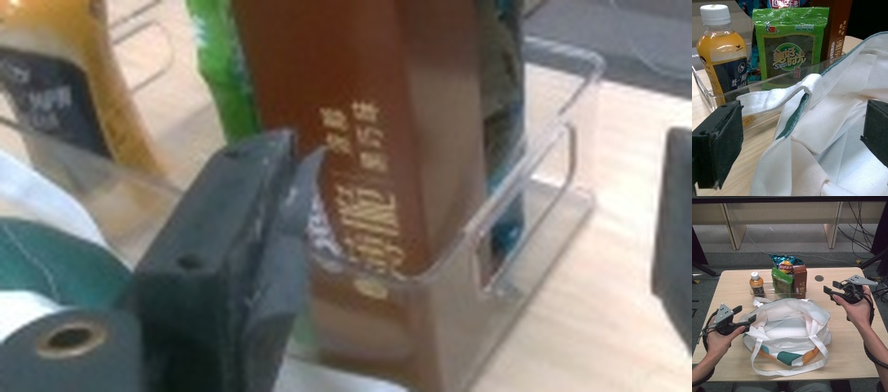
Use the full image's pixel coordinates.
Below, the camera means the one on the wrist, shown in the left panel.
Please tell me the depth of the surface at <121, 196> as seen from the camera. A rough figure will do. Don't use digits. Thirty-five centimetres.
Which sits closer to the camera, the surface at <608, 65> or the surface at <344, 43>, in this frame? The surface at <344, 43>.
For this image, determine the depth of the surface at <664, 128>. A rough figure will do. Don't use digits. Forty-two centimetres.
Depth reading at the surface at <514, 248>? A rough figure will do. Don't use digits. Thirty-three centimetres.
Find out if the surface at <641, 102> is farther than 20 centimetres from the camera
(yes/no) Yes.
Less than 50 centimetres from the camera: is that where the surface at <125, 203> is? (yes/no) Yes.
